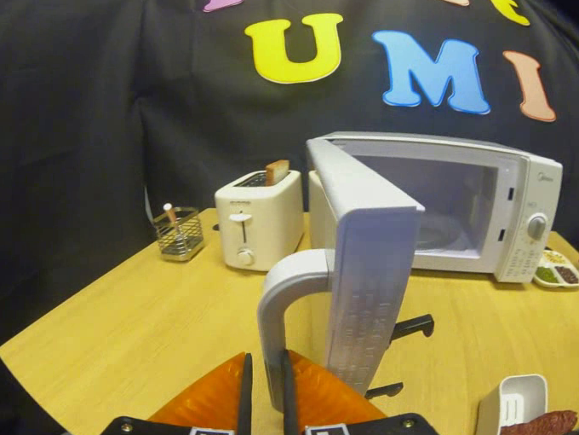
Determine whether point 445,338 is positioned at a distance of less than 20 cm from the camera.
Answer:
no
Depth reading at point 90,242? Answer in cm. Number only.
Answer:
75.2
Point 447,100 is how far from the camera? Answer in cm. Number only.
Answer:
66.3
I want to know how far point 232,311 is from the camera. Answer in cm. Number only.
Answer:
38.9
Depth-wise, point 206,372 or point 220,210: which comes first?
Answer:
point 206,372
